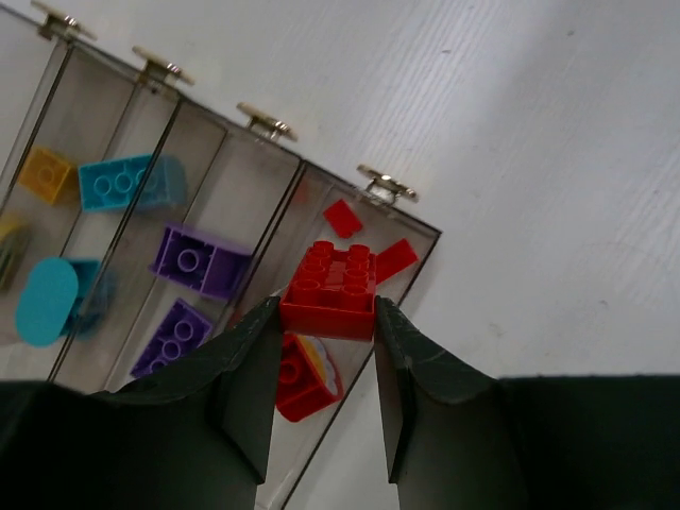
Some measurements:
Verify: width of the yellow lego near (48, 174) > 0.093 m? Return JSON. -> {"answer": false}
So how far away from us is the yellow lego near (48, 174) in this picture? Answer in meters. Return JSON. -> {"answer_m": 0.289}
